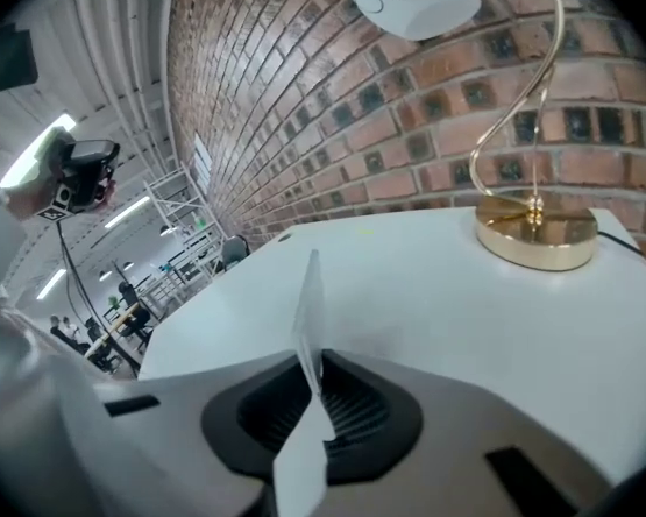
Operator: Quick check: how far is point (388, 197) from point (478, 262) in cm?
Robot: 27.2
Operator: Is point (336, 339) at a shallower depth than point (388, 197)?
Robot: Yes.
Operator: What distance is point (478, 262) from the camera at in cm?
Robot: 15.2
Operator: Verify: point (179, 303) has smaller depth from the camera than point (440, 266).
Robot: No.
